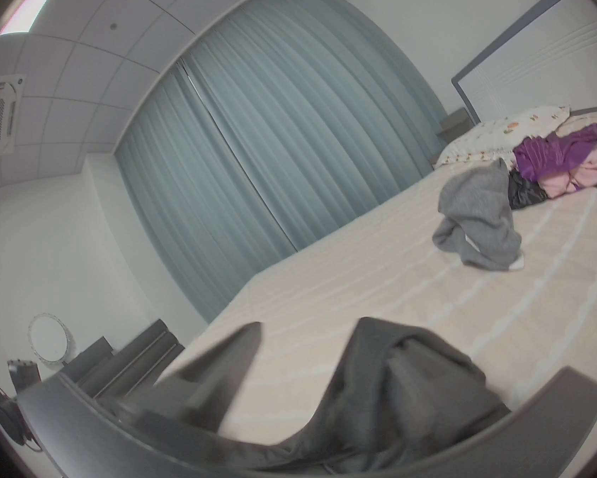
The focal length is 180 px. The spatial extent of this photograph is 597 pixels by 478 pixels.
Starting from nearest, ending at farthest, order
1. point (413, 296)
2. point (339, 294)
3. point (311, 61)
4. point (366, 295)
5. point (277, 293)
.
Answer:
point (413, 296) < point (366, 295) < point (339, 294) < point (277, 293) < point (311, 61)

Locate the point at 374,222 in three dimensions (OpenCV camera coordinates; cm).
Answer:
(35.1, -7.5, 80.7)

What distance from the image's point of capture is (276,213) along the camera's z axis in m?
1.533

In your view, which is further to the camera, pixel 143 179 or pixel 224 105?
pixel 143 179

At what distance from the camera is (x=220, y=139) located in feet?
4.770

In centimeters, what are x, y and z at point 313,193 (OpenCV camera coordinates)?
(12.1, -35.8, 141.8)

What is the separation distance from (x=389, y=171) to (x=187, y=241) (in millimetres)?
2090

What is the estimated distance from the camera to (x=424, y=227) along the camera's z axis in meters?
0.459

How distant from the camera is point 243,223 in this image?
1.630 m

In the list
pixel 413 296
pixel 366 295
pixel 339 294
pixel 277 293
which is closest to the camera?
pixel 413 296

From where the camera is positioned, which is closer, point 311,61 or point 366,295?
point 366,295

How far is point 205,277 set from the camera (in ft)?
6.379

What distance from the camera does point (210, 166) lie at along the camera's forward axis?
5.076 feet

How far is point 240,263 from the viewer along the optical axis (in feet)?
5.805

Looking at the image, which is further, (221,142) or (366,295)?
(221,142)

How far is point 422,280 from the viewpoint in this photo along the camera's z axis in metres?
0.297

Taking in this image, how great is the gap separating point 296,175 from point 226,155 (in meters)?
0.679

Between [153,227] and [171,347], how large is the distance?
1427 millimetres

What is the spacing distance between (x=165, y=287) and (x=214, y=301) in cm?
65.0

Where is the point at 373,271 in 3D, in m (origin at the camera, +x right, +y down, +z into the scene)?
(0.190, 0.085, 0.445)

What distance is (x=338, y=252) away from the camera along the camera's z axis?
0.744 meters

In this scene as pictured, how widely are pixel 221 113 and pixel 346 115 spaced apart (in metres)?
1.107

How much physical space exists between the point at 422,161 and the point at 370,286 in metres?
1.355
